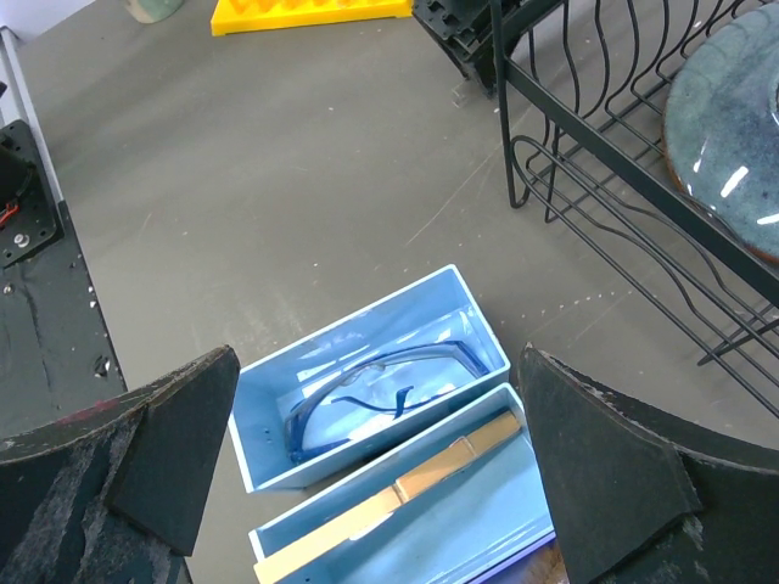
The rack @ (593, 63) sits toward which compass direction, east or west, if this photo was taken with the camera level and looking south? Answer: west
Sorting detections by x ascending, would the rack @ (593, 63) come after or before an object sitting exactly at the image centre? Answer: after
